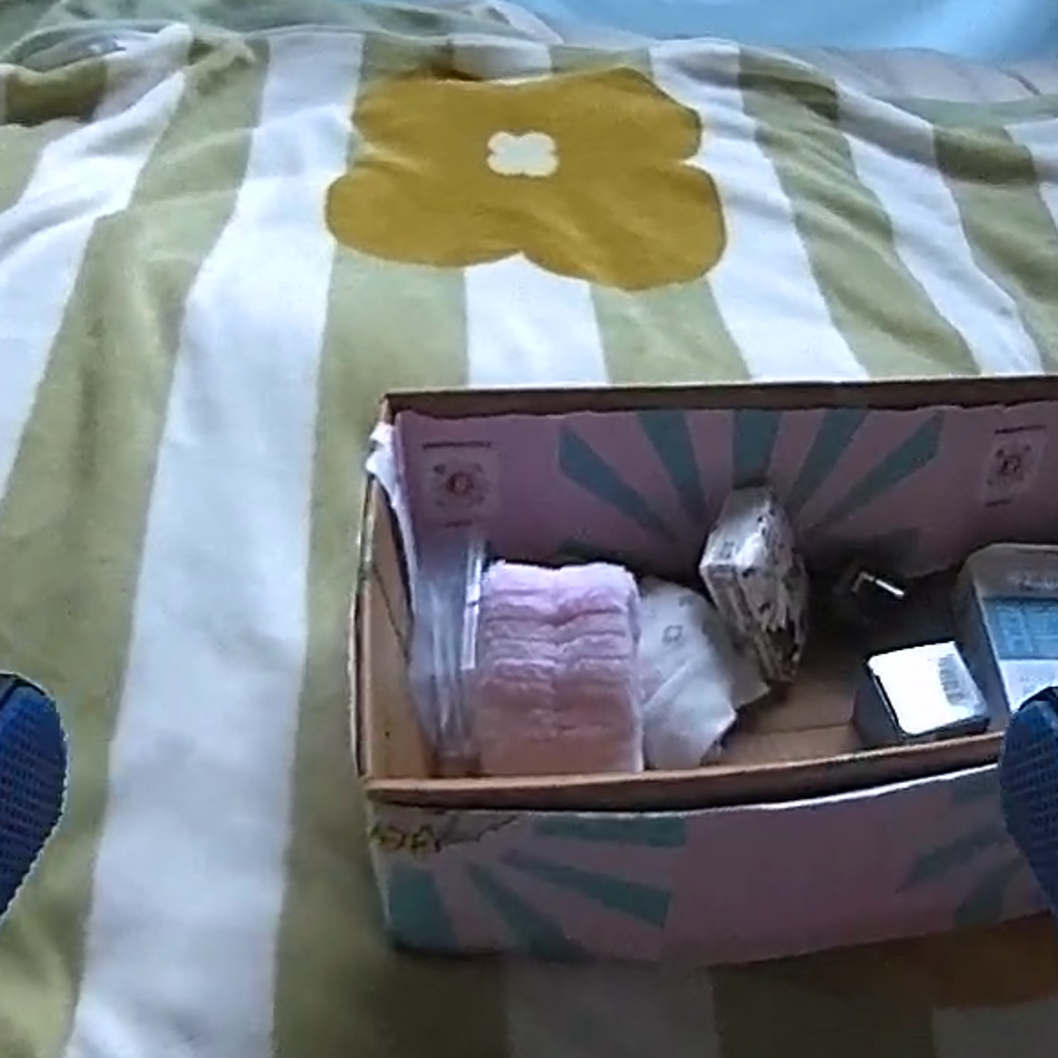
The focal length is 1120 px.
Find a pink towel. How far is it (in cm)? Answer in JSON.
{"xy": [549, 640], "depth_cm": 36.9}
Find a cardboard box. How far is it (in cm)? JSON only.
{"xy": [790, 845], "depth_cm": 29.1}
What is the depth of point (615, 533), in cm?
44.6
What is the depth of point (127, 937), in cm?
33.9
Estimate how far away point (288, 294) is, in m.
0.59
